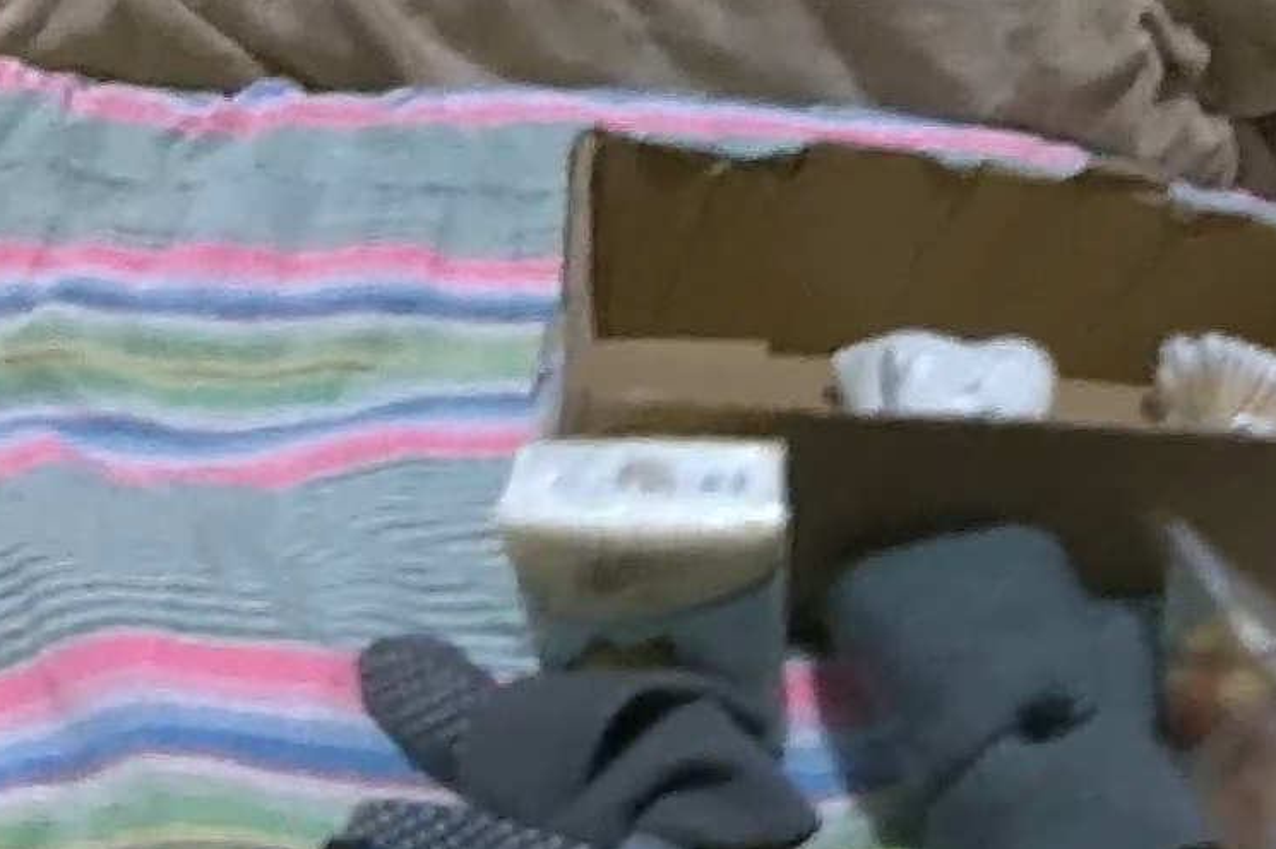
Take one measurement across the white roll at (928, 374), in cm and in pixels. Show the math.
Real size: about 6.0 cm
Edges: (831, 373), (1055, 377)
Size in the image = sqrt((1055 - 831)^2 + (377 - 373)^2) = 224 px
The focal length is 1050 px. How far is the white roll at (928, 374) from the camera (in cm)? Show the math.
Distance = focal length * real size / size in the image = 1050 * 6.0 / 224 = 28.1 cm
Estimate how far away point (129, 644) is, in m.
0.190
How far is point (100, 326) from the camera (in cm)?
27.5
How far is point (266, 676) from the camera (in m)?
0.194
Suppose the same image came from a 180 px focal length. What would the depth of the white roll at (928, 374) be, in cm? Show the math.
Distance = focal length * real size / size in the image = 180 * 6.0 / 224 = 4.8 cm
